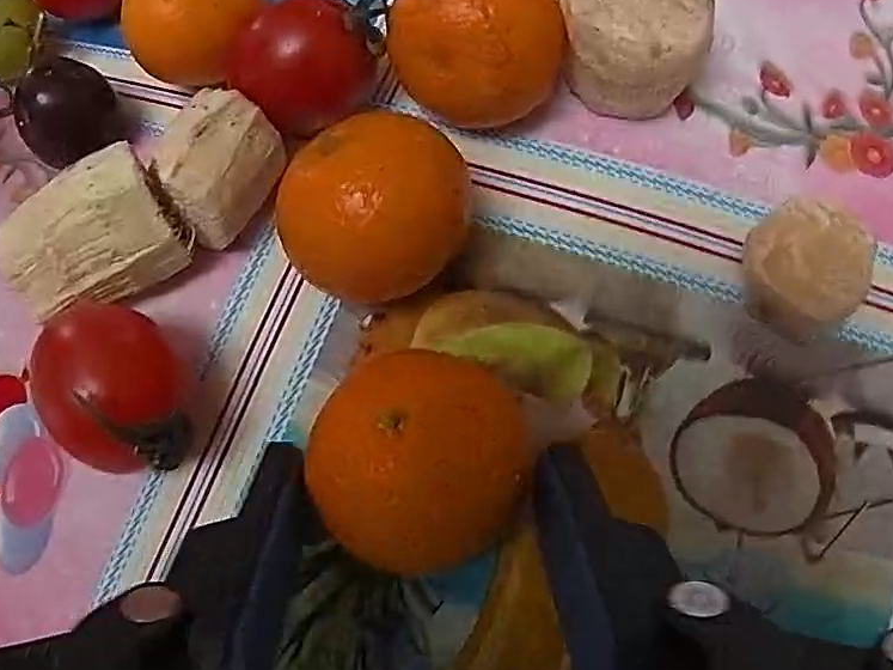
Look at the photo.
If the frame were rotated by two half-turns, where would the red tomato located at x=102, y=371 sit relative to the orange located at x=421, y=442, right or left?
left
Counting objects from the left edge of the photo, would the orange located at x=421, y=442 be counted before the red tomato located at x=102, y=371?
no
